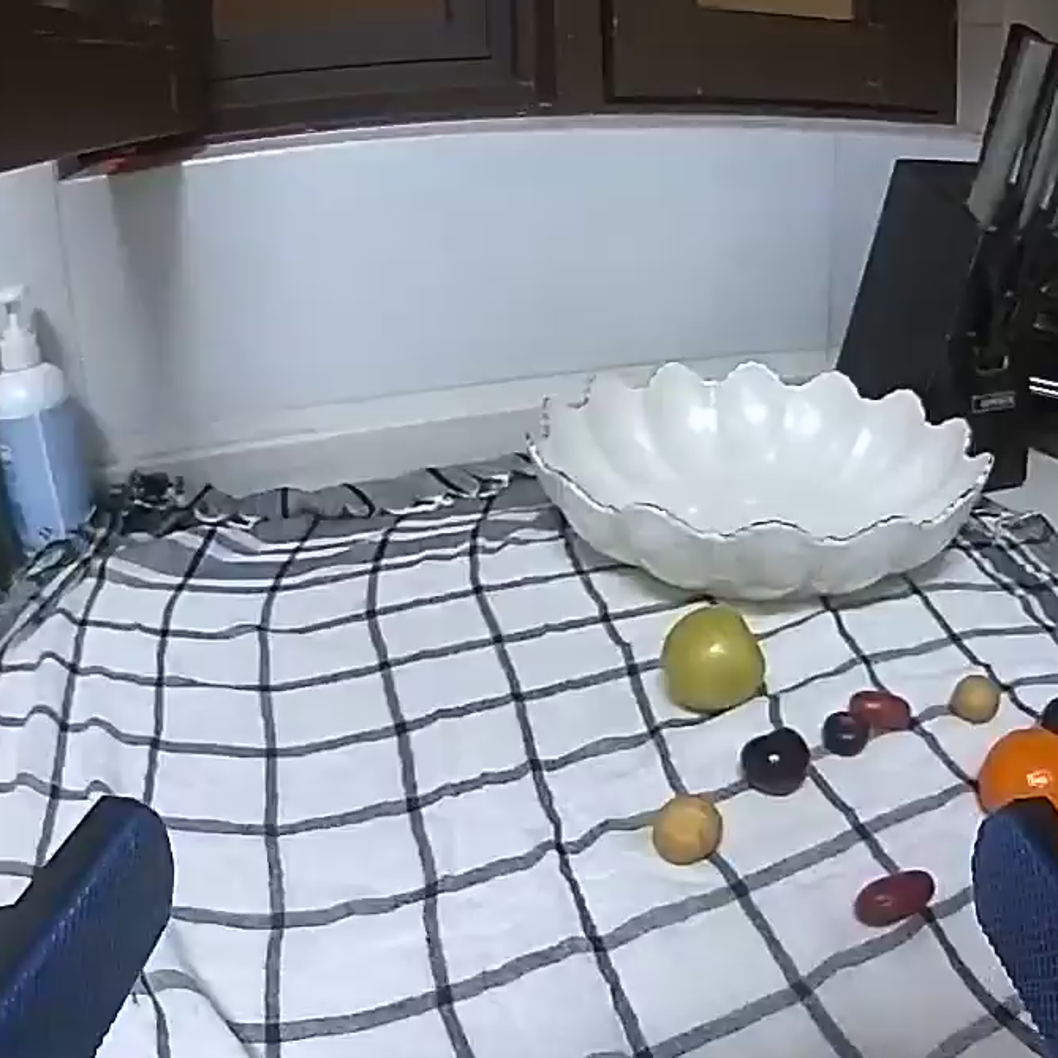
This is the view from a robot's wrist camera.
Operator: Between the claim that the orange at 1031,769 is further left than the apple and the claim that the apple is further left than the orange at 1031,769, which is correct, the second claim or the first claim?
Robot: The second claim
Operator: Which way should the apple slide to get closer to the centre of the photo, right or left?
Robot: Left
